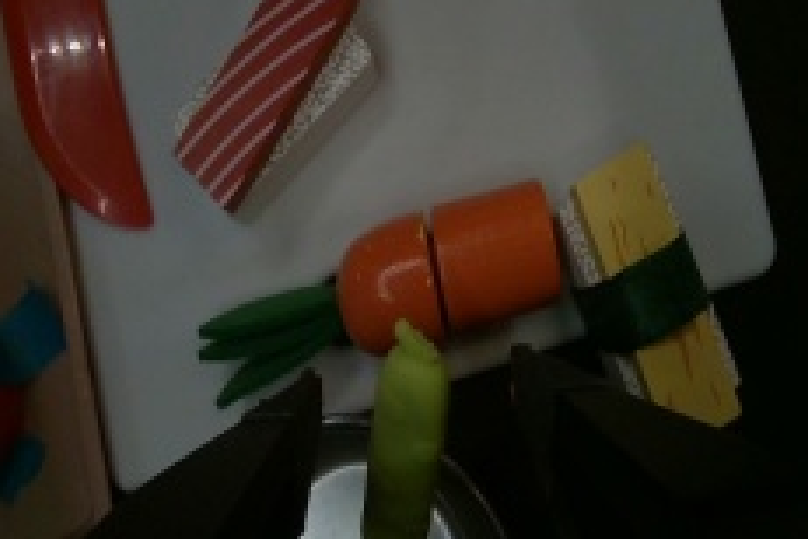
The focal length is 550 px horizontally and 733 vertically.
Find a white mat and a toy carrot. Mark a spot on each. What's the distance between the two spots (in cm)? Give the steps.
White mat: at (571, 5), depth: about 22.6 cm
Toy carrot: at (487, 253), depth: about 18.9 cm
Offset in the image plane: about 8.9 cm
Depth offset = 22.6 - 18.9 = 3.7 cm
Total distance = sqrt(offset in the image plane^2 + depth offset^2) = sqrt(8.9^2 + 3.7^2) = 9.6 cm
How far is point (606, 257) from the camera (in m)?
0.188
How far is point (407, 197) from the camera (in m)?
0.227
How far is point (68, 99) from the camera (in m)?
0.230
